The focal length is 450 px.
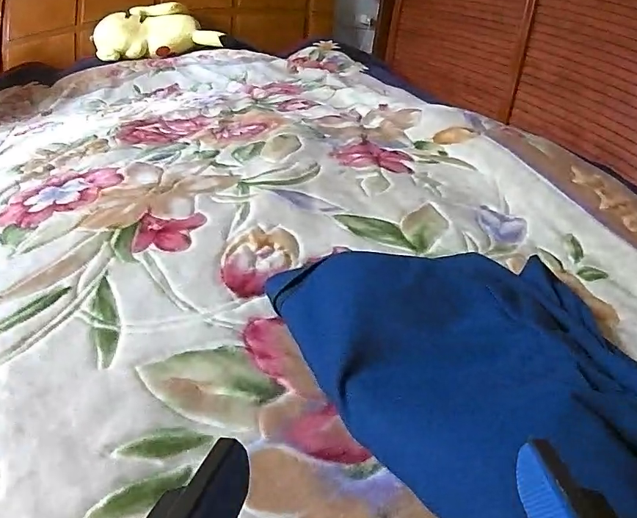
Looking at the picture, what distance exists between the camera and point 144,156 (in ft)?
2.392

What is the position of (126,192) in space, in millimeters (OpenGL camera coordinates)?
(-270, 99, -592)

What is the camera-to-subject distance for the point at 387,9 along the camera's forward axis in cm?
147.1

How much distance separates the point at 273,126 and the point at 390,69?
0.760 m

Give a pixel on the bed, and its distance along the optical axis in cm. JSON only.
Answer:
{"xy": [27, 281], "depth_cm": 41.6}

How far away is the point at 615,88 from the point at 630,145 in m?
0.133

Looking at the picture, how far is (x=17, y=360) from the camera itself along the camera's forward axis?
318 mm

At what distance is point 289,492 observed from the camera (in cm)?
24.4

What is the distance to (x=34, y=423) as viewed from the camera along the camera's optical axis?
268 millimetres

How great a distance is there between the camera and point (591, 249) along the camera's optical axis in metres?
0.535

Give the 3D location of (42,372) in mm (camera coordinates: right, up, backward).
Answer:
(-230, -81, -311)

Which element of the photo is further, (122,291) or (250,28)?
(250,28)

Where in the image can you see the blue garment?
[453,369]

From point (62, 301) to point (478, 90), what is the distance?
1.173 m

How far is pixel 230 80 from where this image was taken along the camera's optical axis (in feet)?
4.113

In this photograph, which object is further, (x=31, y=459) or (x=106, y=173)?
(x=106, y=173)

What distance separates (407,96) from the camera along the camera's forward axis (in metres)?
1.140

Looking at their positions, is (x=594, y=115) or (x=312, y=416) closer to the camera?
(x=312, y=416)

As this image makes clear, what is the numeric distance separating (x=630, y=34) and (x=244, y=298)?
939 millimetres
